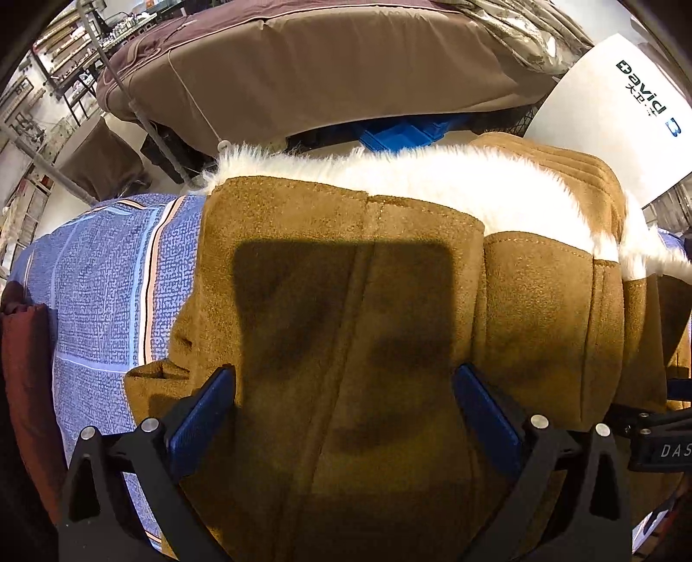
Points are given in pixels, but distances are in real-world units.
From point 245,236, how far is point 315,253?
0.100 ft

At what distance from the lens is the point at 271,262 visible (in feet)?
0.348

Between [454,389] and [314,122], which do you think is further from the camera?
[314,122]

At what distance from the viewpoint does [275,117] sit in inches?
27.93

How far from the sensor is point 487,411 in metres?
0.078

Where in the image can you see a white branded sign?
[619,130]

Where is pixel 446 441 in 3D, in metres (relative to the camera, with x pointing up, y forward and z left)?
(-0.065, 0.097, -0.044)

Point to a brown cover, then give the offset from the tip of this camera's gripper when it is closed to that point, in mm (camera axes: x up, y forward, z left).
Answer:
(312, 74), offset (676, 456, 100)

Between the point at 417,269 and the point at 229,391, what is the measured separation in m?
0.093

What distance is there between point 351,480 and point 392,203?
0.121 meters

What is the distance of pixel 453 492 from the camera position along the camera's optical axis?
0.087 meters

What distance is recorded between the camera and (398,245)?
107mm

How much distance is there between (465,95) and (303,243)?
3.486ft

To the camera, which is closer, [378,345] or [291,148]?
[378,345]

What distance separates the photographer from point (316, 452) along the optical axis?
0.324 feet

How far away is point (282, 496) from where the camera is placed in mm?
92

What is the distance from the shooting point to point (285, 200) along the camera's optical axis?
0.338 feet

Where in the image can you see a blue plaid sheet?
(100,277)

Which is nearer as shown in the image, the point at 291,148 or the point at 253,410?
the point at 253,410

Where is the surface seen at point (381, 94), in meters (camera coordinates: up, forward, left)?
(0.661, 0.711, -0.120)
